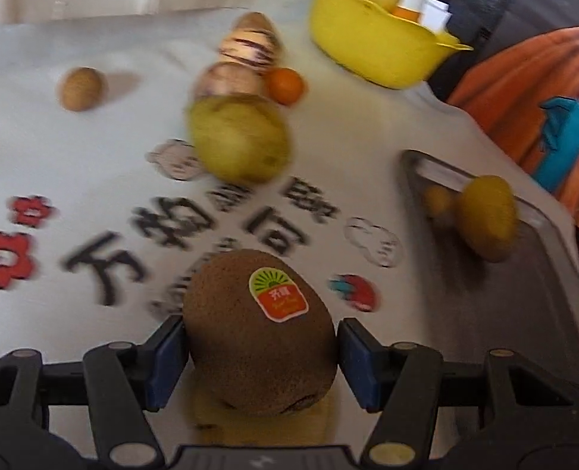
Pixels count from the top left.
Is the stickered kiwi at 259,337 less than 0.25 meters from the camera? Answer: Yes.
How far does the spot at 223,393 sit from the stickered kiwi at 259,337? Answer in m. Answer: 0.024 meters.
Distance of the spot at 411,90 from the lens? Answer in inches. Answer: 22.5 inches.
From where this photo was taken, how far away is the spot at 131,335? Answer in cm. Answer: 16.3 centimeters.
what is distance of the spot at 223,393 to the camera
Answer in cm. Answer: 13.3 centimeters.
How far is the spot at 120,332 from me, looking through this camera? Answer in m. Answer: 0.162 meters.
